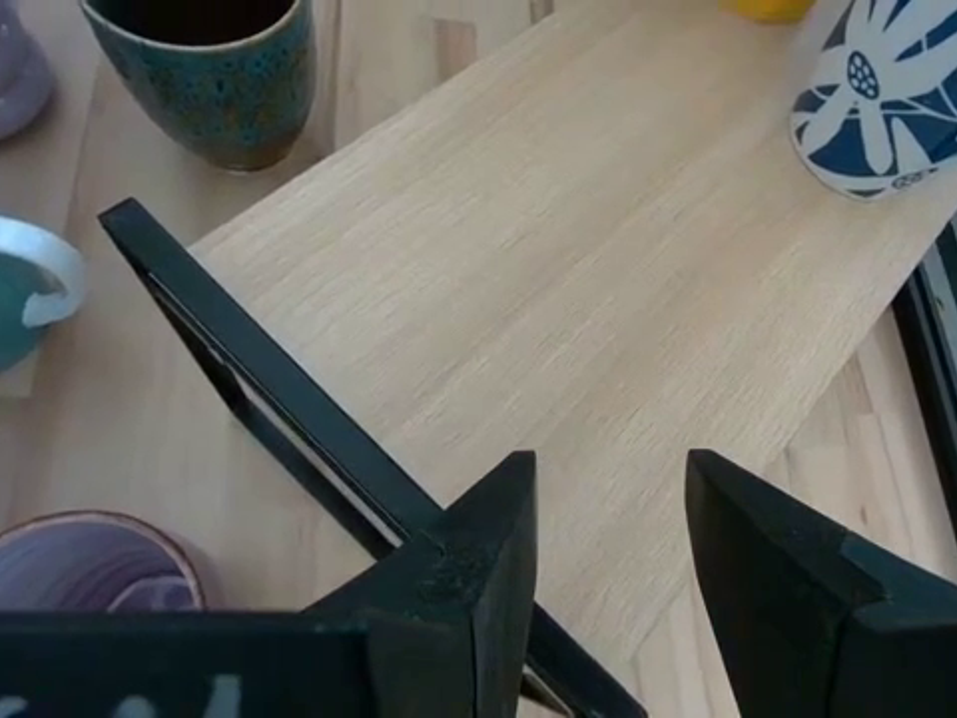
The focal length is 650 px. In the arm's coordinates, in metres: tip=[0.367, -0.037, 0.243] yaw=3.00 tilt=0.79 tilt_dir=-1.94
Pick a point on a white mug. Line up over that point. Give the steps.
White mug: pixel (936, 68)
Going straight down, the gripper lands at: (516, 552)
Error right in the picture ≈ 0.132 m
Error up in the picture ≈ 0.159 m
Picture right, in the arm's axes = (cos(yaw), sin(yaw)) = (cos(3.00), sin(3.00)) = (-0.990, 0.141)
Picture up, in the arm's axes = (-sin(yaw), cos(yaw)) = (-0.141, -0.990)
Move = error right × picture right + error up × picture up = 0.132 × (-0.990, 0.141) + 0.159 × (-0.141, -0.990) = (-0.153, -0.139) m
Goal = tip + move = (0.367, -0.037) + (-0.153, -0.139) = (0.214, -0.176) m
Distance to move = √((-0.153)² + (-0.139)²) = 0.207 m
Lined up already (within 0.02 m)? 0.207 ≥ 0.02, so no
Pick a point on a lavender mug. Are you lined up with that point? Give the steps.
Lavender mug: pixel (90, 561)
Going straight down, the gripper lands at: (516, 552)
Error right in the picture ≈ -0.155 m
Error up in the picture ≈ 0.002 m
Picture right, in the arm's axes = (cos(yaw), sin(yaw)) = (cos(3.00), sin(3.00)) = (-0.990, 0.141)
Picture up, in the arm's axes = (-sin(yaw), cos(yaw)) = (-0.141, -0.990)
Move = error right × picture right + error up × picture up = -0.155 × (-0.990, 0.141) + 0.002 × (-0.141, -0.990) = (0.153, -0.024) m
Goal = tip + move = (0.367, -0.037) + (0.153, -0.024) = (0.520, -0.061) m
Distance to move = √(0.153² + (-0.024)²) = 0.155 m
Lined up (within 0.02 m)? 0.155 ≥ 0.02, so no
